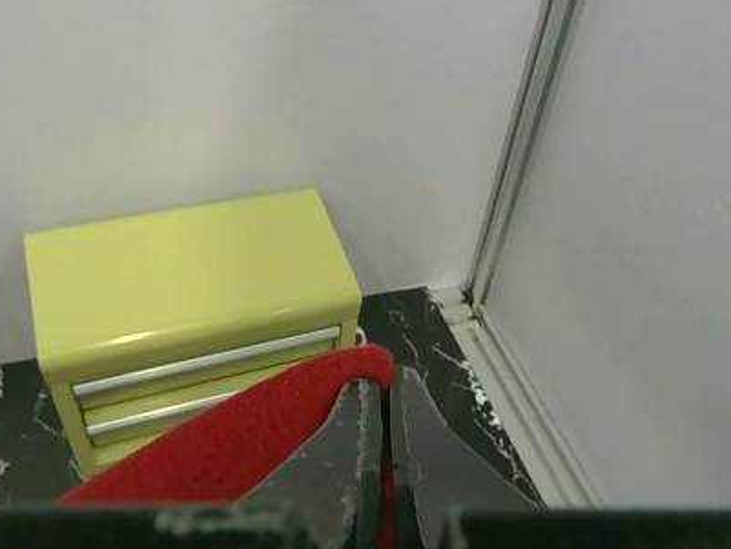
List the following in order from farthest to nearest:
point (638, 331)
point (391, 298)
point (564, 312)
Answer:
1. point (391, 298)
2. point (564, 312)
3. point (638, 331)

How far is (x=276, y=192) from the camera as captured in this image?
0.73 m

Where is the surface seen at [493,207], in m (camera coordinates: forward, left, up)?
(0.855, -0.154, 0.081)

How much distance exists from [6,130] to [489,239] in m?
0.54

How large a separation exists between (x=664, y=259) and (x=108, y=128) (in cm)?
50.0

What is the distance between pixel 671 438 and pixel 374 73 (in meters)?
0.44

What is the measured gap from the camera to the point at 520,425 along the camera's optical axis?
793 millimetres

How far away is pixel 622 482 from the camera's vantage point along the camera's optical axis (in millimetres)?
729

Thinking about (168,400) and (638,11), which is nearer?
(638,11)

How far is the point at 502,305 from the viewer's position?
0.91m

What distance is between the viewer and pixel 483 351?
88.2 centimetres

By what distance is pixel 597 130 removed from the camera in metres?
0.68

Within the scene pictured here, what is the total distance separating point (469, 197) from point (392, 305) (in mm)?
166

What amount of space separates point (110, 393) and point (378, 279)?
0.37m

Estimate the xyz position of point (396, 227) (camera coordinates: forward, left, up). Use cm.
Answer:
(83.8, -3.7, 5.5)

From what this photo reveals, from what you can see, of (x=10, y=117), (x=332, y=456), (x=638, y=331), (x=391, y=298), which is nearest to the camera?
(x=332, y=456)

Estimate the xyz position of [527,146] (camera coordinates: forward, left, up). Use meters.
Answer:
(0.779, -0.178, 0.139)

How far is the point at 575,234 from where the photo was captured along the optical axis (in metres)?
0.73

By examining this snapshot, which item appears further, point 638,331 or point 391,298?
point 391,298

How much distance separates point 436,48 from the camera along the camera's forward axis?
0.68 metres

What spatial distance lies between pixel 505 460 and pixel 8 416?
0.52 metres

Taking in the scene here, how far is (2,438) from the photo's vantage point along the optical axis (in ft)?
2.37

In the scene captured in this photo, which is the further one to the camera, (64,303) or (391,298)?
(391,298)
